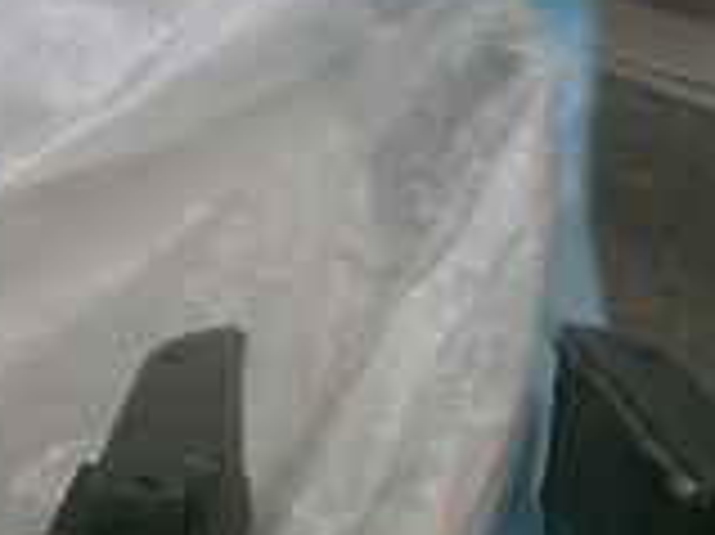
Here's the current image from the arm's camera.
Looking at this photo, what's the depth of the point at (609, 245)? 1.33 metres
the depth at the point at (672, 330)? 1.24 metres
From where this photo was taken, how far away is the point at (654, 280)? 1.29 metres
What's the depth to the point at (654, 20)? 1.67 metres
